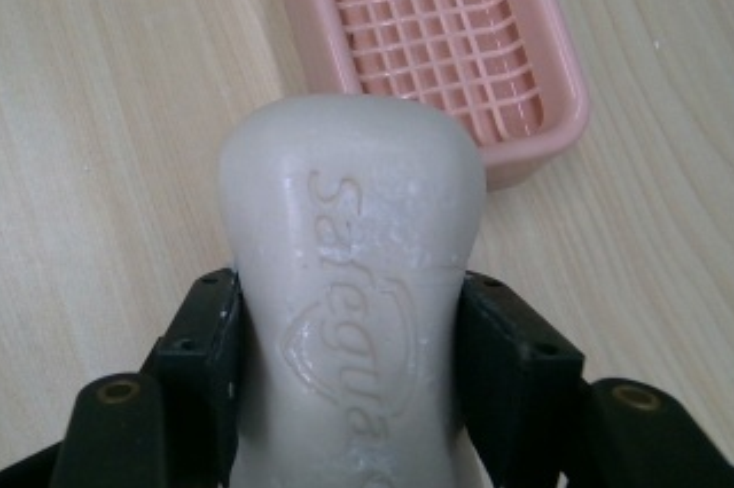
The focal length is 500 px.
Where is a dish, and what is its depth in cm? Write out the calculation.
Pixel: (450, 63)
Opposite edges: (308, 91), (586, 91)
Apparent size = 586 - 308 = 278 px
Physical size ≈ 9.4 cm
Distance from the camera = focal length · physical size / apparent size = 500 · 9.4 / 278 = 16.9 cm
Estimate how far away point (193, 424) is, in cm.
6.7
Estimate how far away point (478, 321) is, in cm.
7.4
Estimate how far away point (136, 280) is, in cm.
17.8
